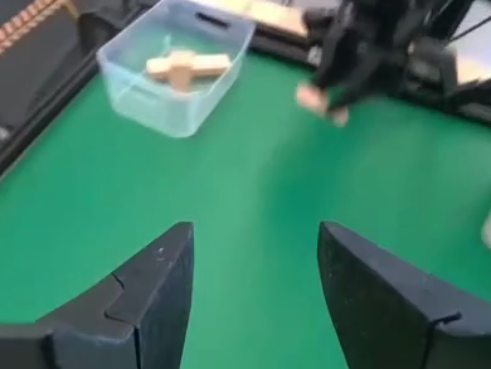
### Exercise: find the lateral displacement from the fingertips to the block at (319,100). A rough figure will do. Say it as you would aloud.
Right: nine centimetres

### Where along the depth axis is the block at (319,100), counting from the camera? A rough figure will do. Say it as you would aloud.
Forty-two centimetres

